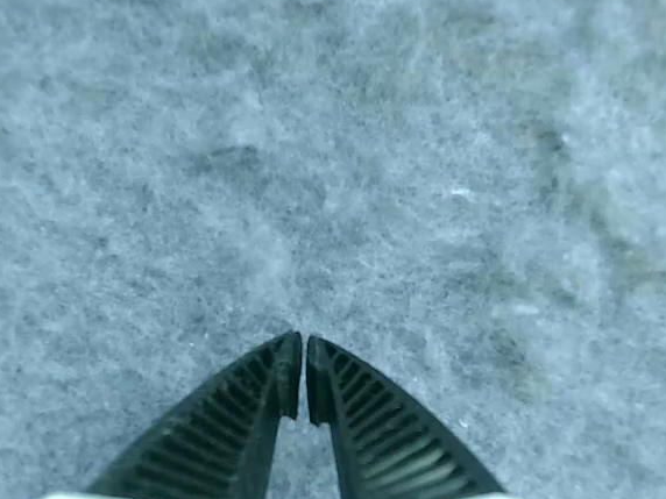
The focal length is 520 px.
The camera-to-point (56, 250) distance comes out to fourteen centimetres.
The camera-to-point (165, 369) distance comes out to thirteen centimetres.
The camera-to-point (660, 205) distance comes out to thirteen centimetres.
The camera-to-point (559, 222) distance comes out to thirteen centimetres.
